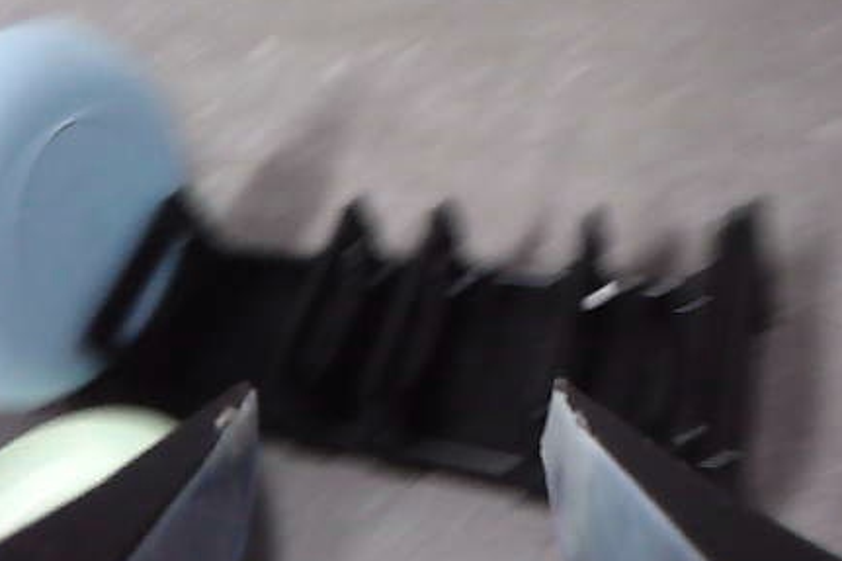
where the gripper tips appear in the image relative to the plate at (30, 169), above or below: below
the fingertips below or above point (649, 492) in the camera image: above
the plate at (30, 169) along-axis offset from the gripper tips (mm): 242
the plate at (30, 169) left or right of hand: left
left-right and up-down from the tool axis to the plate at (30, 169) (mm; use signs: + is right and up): [-157, -36]
